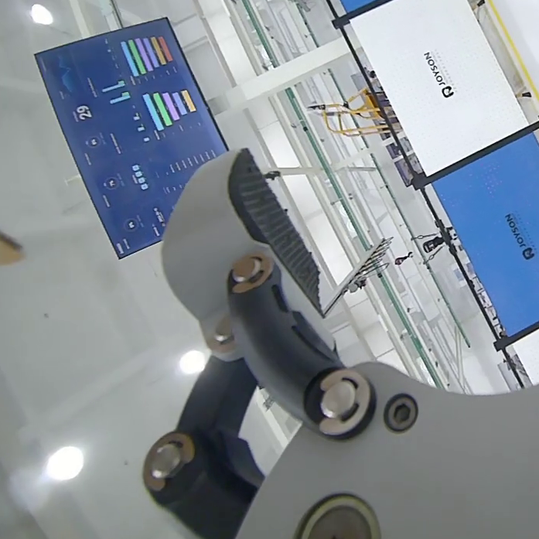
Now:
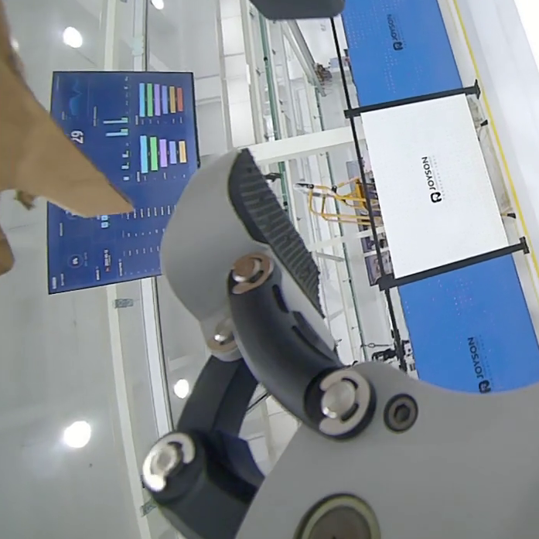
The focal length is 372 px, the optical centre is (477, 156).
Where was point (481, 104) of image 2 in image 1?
out of view
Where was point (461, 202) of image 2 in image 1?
[473, 91]
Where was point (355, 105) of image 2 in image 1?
[341, 13]
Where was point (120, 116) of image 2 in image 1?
[115, 81]
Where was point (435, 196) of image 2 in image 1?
[447, 91]
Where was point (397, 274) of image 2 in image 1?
[427, 172]
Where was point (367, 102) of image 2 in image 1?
[353, 6]
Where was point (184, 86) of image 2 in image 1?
[164, 33]
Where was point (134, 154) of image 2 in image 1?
[144, 114]
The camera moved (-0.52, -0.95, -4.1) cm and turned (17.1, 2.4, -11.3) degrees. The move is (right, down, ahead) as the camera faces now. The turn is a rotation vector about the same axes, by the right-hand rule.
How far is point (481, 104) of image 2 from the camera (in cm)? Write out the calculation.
Match in image 1: out of view, so can't triangulate
Depth by eye ≈ 323.0 cm
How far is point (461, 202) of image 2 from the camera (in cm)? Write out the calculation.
Match in image 1: (473, 91)
Lens distortion: small
With the camera's turn undone = (473, 91) rotated by (-17.1, -2.4, 11.3) degrees = (459, 201)
Shift in x = 459 - 461 = -2 px, too small to triangulate
Depth by eye ≈ 300.5 cm
